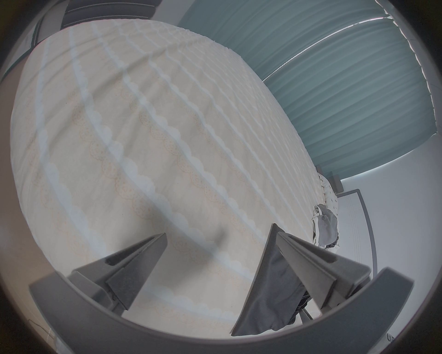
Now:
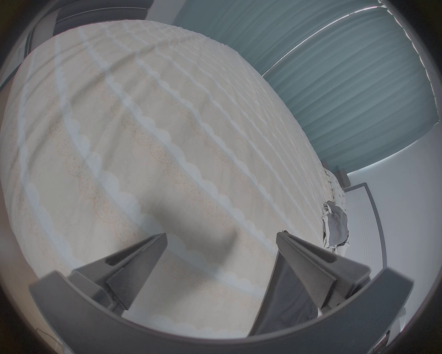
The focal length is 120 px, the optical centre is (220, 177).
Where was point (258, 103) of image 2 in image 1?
[256, 108]
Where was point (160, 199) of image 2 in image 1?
[170, 184]
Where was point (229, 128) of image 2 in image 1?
[229, 130]
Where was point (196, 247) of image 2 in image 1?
[197, 225]
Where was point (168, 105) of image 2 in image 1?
[178, 107]
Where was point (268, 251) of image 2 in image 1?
[258, 239]
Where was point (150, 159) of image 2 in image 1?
[163, 151]
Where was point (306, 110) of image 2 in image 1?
[303, 117]
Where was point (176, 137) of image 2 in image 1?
[184, 135]
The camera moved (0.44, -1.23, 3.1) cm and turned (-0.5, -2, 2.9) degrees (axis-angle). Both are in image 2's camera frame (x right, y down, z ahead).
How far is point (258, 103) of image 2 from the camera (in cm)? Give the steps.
In image 1: (256, 108)
Lens distortion: too large to triangulate
Estimated depth: about 38.1 cm
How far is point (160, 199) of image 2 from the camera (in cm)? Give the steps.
In image 1: (170, 184)
Lens distortion: too large to triangulate
Estimated depth: about 10.9 cm
